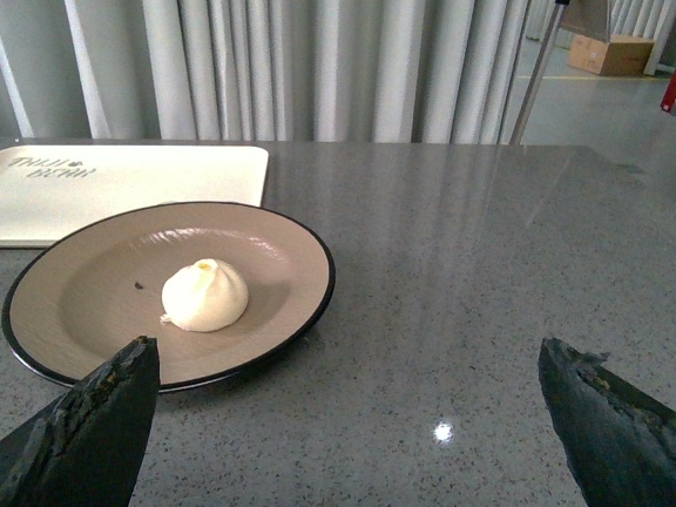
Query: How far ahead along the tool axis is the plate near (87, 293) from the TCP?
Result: roughly 0.201 metres
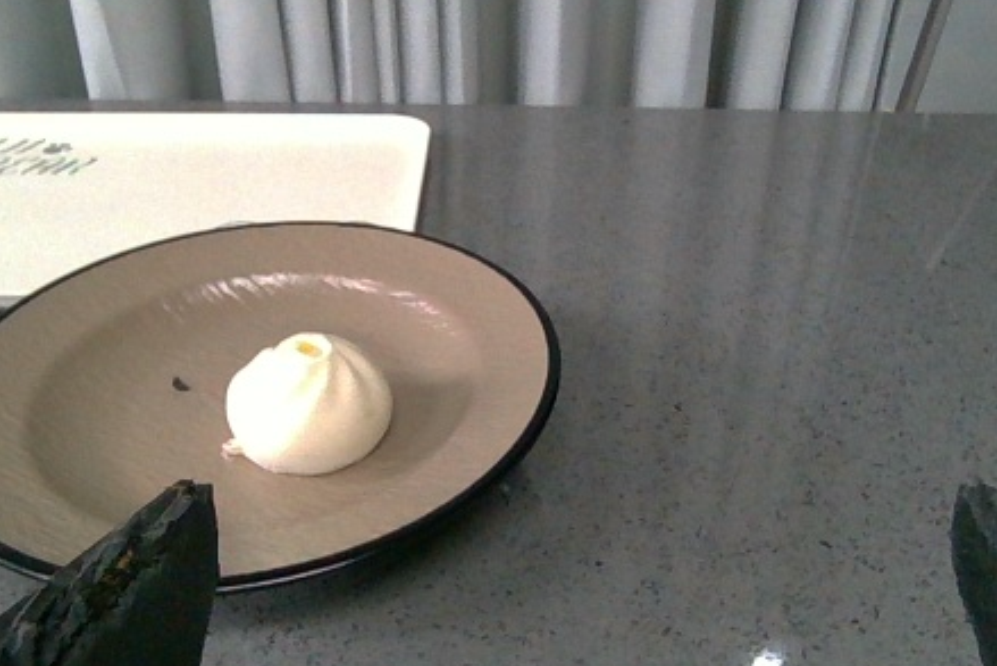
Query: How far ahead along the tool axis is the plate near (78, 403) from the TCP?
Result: roughly 0.198 metres
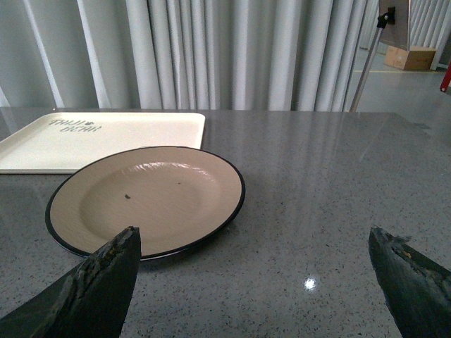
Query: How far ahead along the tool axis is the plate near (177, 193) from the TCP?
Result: roughly 0.232 metres
